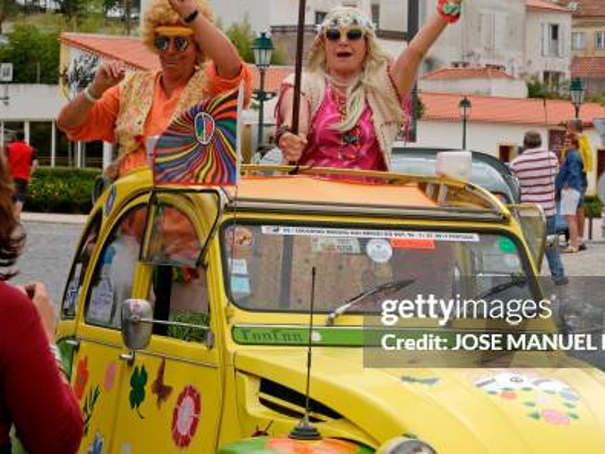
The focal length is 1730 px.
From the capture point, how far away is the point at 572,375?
5768 mm

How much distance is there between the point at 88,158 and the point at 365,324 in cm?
7258

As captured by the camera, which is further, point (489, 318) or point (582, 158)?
point (582, 158)

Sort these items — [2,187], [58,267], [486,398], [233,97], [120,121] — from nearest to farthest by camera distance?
[2,187]
[486,398]
[233,97]
[120,121]
[58,267]

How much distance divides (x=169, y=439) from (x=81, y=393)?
1116mm

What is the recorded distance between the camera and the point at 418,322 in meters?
6.18

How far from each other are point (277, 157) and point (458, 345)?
30.6 feet

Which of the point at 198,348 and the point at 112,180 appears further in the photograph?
the point at 112,180

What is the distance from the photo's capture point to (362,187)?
6.74 m

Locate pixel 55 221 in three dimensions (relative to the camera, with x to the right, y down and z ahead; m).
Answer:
(-5.57, -0.12, 39.02)

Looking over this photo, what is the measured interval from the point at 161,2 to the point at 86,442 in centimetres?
206

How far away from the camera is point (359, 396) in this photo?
206 inches

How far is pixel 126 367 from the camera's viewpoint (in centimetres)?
663

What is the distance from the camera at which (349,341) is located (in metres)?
6.03

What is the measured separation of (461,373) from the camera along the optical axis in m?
5.57

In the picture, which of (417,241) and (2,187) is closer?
(2,187)

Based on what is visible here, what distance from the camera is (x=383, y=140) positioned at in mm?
7669

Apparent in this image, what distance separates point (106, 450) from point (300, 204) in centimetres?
123

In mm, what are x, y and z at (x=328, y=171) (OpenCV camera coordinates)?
(104, -222, 6884)

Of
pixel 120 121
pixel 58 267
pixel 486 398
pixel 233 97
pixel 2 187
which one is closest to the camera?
pixel 2 187

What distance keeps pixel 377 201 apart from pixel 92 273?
1.45 metres

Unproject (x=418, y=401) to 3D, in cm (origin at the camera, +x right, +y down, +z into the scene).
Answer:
(35, 52, 517)

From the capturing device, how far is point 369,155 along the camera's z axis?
302 inches
